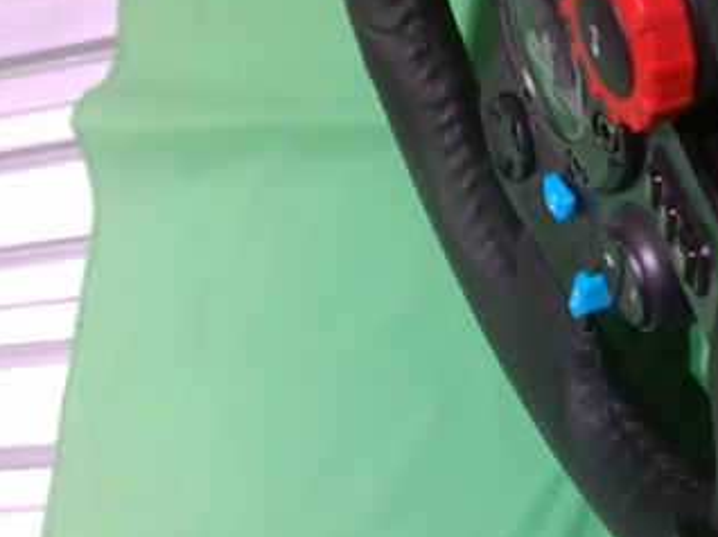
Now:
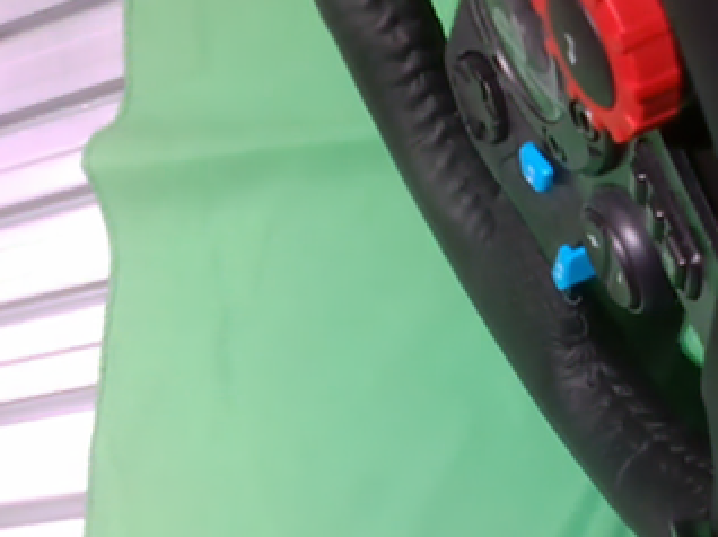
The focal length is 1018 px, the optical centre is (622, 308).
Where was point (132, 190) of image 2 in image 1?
[119, 152]
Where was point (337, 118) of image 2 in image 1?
[333, 101]
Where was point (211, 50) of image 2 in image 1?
[208, 20]
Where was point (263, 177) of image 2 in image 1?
[253, 151]
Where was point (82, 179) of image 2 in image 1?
[69, 135]
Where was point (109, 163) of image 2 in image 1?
[98, 124]
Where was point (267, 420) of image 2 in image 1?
[242, 389]
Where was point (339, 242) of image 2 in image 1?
[326, 222]
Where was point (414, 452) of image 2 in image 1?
[386, 431]
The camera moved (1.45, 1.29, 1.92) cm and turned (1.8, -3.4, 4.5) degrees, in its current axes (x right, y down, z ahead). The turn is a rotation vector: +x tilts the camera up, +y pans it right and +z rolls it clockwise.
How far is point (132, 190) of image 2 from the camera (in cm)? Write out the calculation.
In image 1: (119, 152)
Lens distortion: small
With the camera's turn undone = (119, 152) rotated by (-1.8, 3.4, -4.5) degrees = (185, 225)
Parallax in x = 185 - 132 = 53 px
Pixels from centre = 185 - 622 = -437 px
Depth = (focal length * move right - pixels from centre * move ahead) / parallax = (1018 * 1.45 - (-437) * 1.92) / 53 = (1476.1 - (-839.04)) / 53 = 2315.14 / 53 = 43.7 cm
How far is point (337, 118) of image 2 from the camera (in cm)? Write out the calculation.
In image 1: (333, 101)
Lens distortion: small
With the camera's turn undone = (333, 101) rotated by (-1.8, 3.4, -4.5) degrees = (385, 157)
Parallax in x = 385 - 337 = 48 px
Pixels from centre = 385 - 622 = -237 px
Depth = (focal length * move right - pixels from centre * move ahead) / parallax = (1018 * 1.45 - (-237) * 1.92) / 48 = (1476.1 - (-455.04)) / 48 = 1931.14 / 48 = 40.2 cm
